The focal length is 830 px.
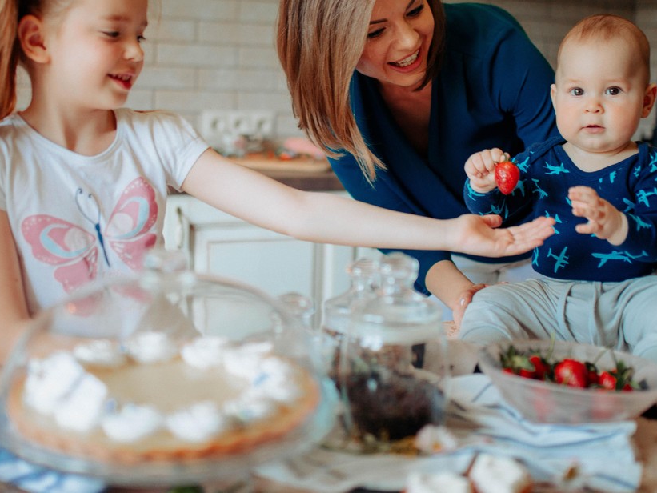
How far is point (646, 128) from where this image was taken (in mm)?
3601

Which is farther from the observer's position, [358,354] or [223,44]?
[223,44]

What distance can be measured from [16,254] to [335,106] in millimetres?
774

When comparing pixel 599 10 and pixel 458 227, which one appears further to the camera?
pixel 599 10

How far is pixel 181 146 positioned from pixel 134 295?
562mm

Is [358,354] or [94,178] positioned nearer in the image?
[358,354]

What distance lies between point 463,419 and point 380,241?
359 mm

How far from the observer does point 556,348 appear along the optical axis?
111cm

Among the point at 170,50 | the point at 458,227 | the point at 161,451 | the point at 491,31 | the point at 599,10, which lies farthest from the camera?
the point at 599,10

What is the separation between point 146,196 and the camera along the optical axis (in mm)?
1366

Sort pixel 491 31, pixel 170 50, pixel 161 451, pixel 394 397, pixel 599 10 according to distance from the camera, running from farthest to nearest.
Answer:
pixel 599 10 → pixel 170 50 → pixel 491 31 → pixel 394 397 → pixel 161 451

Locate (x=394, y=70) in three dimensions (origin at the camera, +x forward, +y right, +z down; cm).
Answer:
(170, 13, -36)

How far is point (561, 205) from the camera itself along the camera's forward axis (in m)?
1.55

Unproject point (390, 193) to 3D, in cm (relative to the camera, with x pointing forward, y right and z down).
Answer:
(199, 15, -13)

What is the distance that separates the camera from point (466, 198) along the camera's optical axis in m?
1.59

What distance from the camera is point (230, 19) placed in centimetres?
317

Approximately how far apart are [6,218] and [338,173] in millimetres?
959

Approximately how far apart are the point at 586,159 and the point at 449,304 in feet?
1.39

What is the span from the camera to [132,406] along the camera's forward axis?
0.77 meters

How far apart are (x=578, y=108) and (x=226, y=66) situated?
196 cm

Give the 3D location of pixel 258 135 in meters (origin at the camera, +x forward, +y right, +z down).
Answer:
(3.23, -0.27, -0.43)

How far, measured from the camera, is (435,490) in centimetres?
77

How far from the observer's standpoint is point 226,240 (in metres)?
2.80
